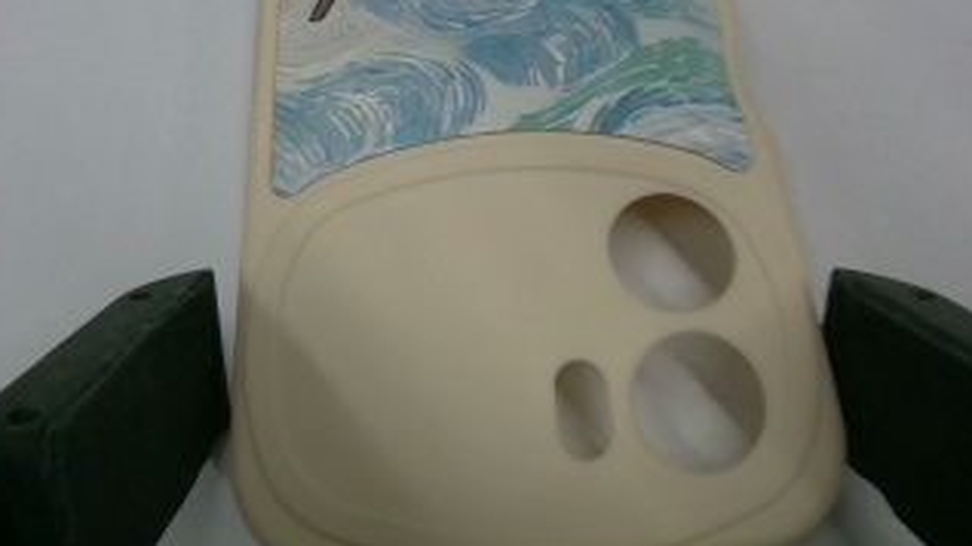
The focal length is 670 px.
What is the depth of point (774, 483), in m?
0.079
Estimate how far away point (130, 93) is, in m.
0.147
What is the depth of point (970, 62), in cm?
13.9
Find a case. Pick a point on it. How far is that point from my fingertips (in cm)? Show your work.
Where the fingertips would meet: pixel (511, 296), depth ≈ 11.2 cm
Case: pixel (516, 351), depth ≈ 7.9 cm
Ahead = object depth - fingertip depth = 7.9 - 11.2 = -3.3 cm
Right of the fingertips ≈ -0.2 cm
Down from the fingertips ≈ 0.5 cm
Distance = sqrt(ahead^2 + right^2 + down^2) = sqrt((-3.3)^2 + (-0.2)^2 + 0.5^2) = 3.3 cm
